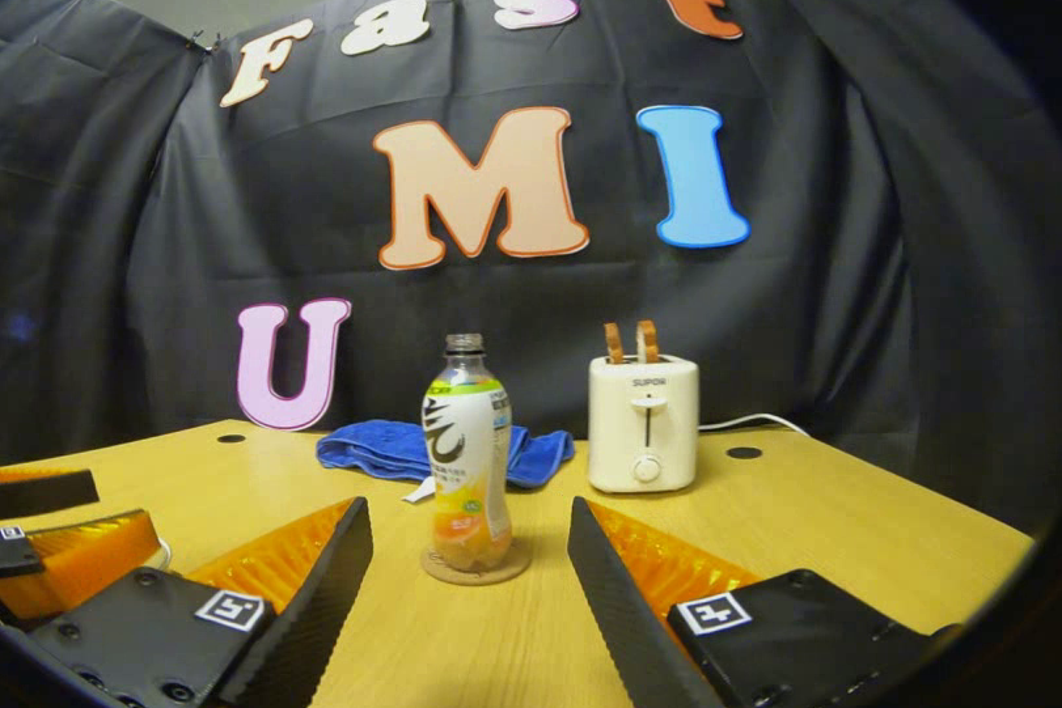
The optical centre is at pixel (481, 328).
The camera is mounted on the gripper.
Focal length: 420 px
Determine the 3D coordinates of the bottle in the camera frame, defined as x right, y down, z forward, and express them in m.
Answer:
-0.012, 0.063, 0.273
